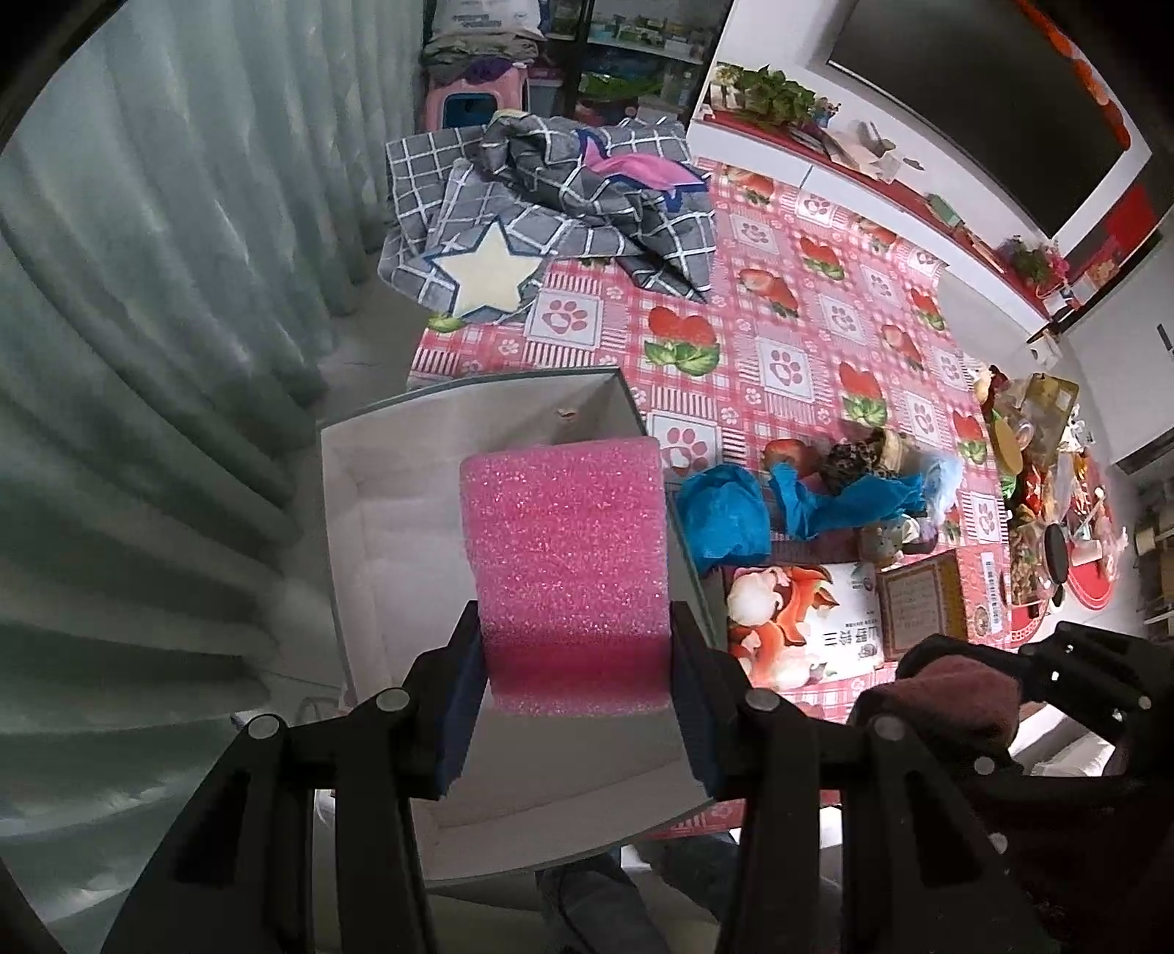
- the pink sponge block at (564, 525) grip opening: 4.5 cm
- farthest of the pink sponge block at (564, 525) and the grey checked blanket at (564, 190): the grey checked blanket
